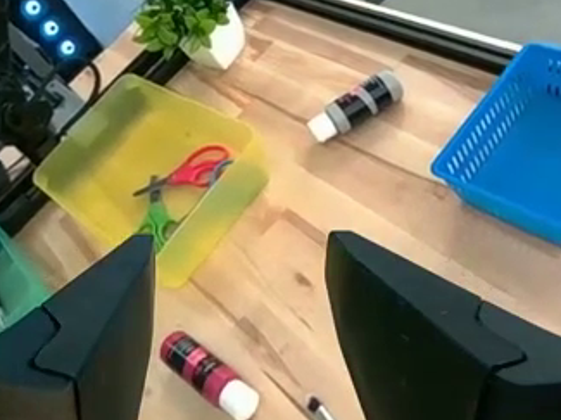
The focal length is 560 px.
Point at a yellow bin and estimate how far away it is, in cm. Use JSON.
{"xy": [145, 127], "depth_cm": 76.1}
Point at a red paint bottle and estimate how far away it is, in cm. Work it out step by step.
Pixel: (199, 369)
Opposite edges: (166, 338), (253, 413)
Span in the image = √((253 − 166)² + (413 − 338)²) = 115 px
Actual span ≈ 10.3 cm
Depth = focal length × actual span ÷ span in the image = 560 × 10.3 ÷ 115 = 50.2 cm
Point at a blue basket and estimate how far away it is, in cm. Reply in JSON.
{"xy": [534, 156], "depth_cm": 48.0}
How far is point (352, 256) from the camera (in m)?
0.10
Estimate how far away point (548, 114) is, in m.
0.49
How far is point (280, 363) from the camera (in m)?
0.48
